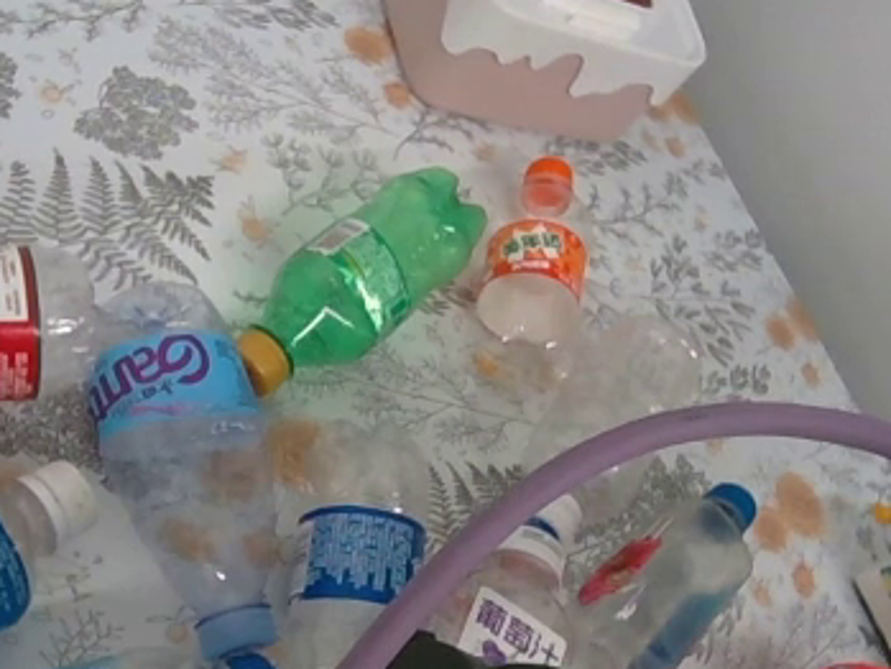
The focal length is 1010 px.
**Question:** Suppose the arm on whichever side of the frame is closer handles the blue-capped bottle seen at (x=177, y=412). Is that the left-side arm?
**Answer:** yes

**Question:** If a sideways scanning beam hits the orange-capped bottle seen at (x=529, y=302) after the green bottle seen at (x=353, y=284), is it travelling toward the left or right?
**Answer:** right

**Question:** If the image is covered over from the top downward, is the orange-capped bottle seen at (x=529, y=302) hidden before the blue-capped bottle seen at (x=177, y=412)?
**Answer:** yes

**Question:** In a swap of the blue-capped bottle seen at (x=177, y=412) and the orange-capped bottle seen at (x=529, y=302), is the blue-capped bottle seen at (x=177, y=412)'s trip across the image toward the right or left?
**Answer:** right

